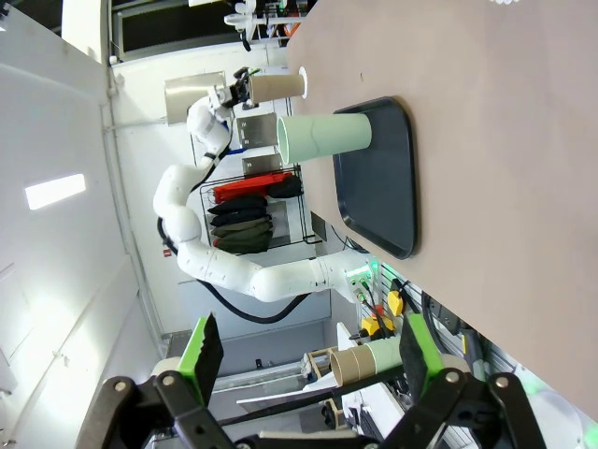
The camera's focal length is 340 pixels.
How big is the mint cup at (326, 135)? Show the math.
Physical span ≈ 17.1 cm
Edges: (278, 141), (371, 131)
Apparent span = √((371 − 278)² + (141 − 131)²) = 94 px
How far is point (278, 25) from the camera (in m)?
2.969
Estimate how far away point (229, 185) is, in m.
4.070
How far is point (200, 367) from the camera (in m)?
0.114
